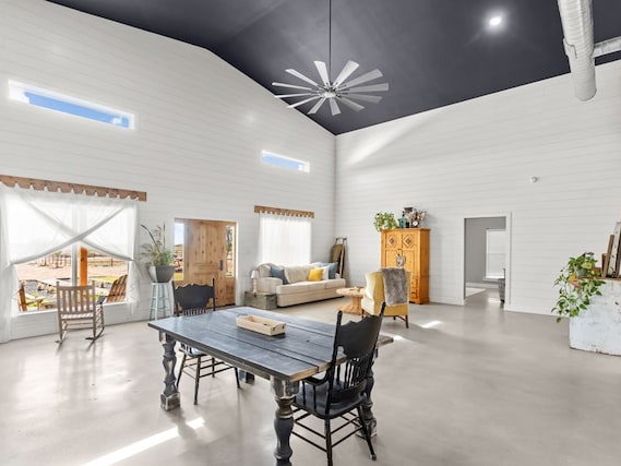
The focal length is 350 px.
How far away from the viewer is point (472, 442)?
2399 millimetres

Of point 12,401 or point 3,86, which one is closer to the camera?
point 12,401

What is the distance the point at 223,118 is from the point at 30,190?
3526 millimetres

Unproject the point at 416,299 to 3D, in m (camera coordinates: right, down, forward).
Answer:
(2.31, 1.44, 7.59)

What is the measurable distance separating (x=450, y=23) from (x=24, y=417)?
6.71 m

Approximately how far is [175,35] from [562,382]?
7.65 metres

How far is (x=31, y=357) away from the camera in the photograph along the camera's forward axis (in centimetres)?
427

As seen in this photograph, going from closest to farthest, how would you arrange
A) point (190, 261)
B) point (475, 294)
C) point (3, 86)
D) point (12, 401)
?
point (12, 401) < point (3, 86) < point (190, 261) < point (475, 294)

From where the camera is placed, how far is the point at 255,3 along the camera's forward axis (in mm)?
5404

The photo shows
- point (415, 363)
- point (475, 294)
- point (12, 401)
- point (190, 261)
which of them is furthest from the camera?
point (475, 294)

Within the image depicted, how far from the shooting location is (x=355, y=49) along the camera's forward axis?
19.9 feet

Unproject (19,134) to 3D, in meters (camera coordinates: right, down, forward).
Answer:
(-4.00, -1.35, 5.03)

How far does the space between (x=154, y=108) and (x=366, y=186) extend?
5095 mm

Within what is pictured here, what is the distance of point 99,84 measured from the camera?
571cm

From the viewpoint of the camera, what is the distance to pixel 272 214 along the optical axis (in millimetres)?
8174

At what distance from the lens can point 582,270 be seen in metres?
4.52

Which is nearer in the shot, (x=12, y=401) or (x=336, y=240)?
(x=12, y=401)

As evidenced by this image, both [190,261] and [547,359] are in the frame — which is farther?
[190,261]

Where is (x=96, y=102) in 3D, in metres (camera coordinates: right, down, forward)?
(-3.34, -2.05, 5.67)

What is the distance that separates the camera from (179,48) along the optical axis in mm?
6648

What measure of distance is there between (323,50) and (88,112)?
3.97 m

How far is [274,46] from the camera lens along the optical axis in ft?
21.3

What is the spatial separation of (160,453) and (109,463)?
0.96 ft
